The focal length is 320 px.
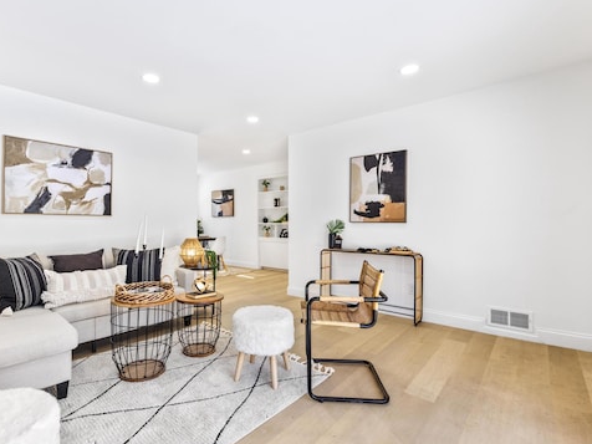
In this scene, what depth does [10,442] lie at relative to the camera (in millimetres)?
957

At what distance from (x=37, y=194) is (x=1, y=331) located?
1785 millimetres

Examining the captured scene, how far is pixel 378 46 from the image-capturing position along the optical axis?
2.53m

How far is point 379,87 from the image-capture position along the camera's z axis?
3324 mm

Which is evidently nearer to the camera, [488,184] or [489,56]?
[489,56]

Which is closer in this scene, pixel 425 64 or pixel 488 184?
pixel 425 64

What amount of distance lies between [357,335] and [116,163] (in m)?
3.41

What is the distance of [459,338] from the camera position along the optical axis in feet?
10.7

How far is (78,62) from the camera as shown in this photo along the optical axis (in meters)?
2.51

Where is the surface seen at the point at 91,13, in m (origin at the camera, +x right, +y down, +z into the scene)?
(-1.32, -1.35, 1.92)

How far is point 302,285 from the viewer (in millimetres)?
4770

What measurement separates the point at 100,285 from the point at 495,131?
4086mm

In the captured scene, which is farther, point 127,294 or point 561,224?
point 561,224

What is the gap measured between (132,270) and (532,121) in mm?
4116

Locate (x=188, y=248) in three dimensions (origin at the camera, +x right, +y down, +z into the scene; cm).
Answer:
(-113, 27, 320)

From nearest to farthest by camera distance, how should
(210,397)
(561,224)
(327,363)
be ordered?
(210,397) < (327,363) < (561,224)

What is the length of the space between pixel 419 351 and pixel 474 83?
103 inches

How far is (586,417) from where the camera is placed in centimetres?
204

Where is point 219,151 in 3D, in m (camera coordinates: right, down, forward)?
(-1.47, -1.33, 5.85)

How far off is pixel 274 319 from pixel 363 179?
253cm

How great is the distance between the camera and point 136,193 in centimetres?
394

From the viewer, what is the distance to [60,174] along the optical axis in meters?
3.23

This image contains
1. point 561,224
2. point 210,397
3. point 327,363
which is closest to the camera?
point 210,397
